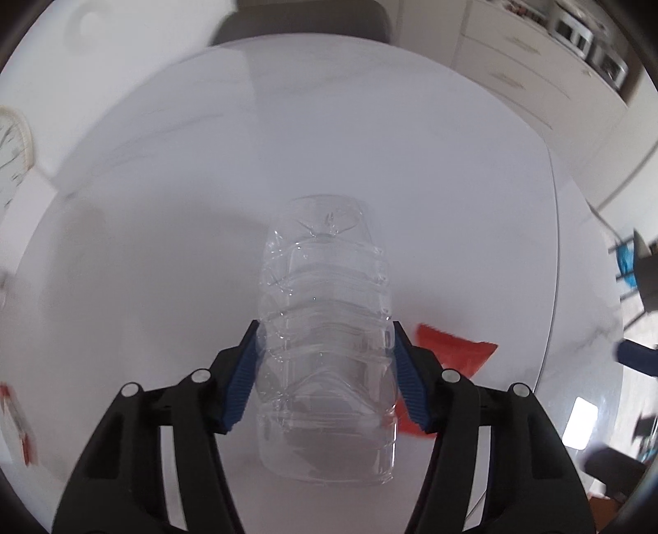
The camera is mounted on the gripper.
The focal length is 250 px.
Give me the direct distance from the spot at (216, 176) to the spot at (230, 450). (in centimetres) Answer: Approx. 22.5 centimetres
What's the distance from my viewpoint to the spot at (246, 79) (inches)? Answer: Approx. 11.3 inches
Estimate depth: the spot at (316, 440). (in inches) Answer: Approx. 3.4 inches
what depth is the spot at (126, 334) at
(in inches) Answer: Approx. 6.1 inches
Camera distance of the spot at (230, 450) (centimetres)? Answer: Approx. 12.6 centimetres
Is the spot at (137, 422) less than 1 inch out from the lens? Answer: No
